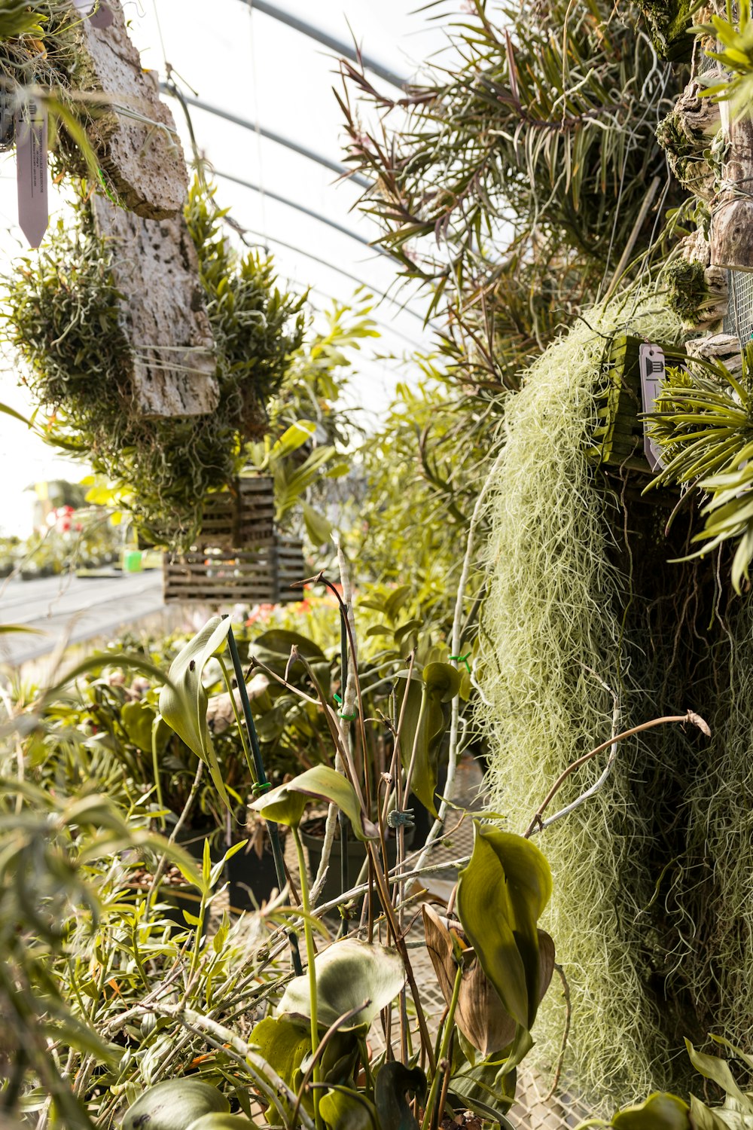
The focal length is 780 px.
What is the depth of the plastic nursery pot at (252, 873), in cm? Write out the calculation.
Edge pixels: (252, 847), (252, 910)
Real size ≈ 9.7 cm
Size in pixels = 910 - 847 = 63 px
Depth = focal length × real size / size in pixels = 780 × 9.7 / 63 = 120.1 cm
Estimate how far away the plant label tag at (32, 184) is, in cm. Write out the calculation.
Edge pixels: (32, 103), (34, 248)
Real size ≈ 11.4 cm
Size in pixels = √((34 - 32)² + (248 - 103)²) = 145 px
Depth = focal length × real size / size in pixels = 780 × 11.4 / 145 = 61.3 cm
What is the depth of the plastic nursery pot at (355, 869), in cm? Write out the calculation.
Edge pixels: (308, 862), (416, 836)
Real size ≈ 16.9 cm
Size in pixels = √((416 - 308)² + (862 - 836)²) = 111 px
Depth = focal length × real size / size in pixels = 780 × 16.9 / 111 = 118.8 cm
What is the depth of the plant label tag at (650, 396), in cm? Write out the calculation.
Edge pixels: (651, 343), (651, 469)
Real size ≈ 11.8 cm
Size in pixels = 469 - 343 = 126 px
Depth = focal length × real size / size in pixels = 780 × 11.8 / 126 = 73.0 cm
